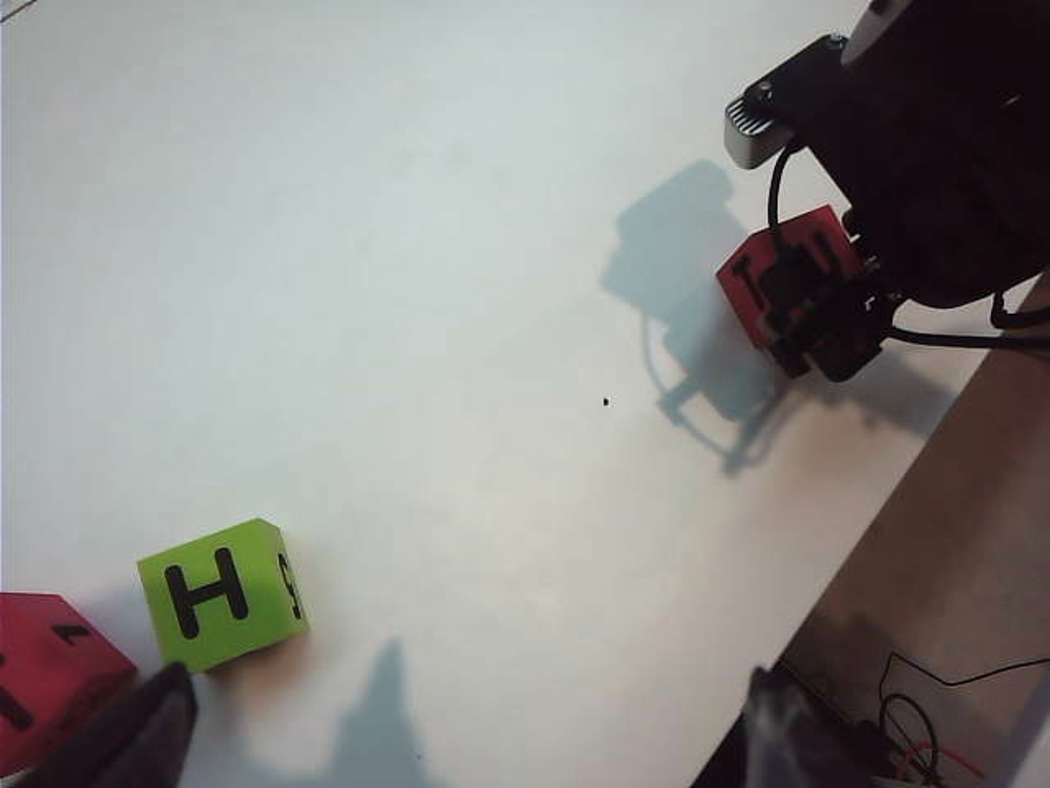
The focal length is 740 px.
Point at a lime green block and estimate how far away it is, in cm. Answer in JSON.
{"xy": [220, 590], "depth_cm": 31.0}
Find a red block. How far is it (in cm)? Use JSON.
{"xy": [59, 668], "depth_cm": 29.3}
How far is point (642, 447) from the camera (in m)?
0.407
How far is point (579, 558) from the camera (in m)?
0.385
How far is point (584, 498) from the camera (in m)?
0.394
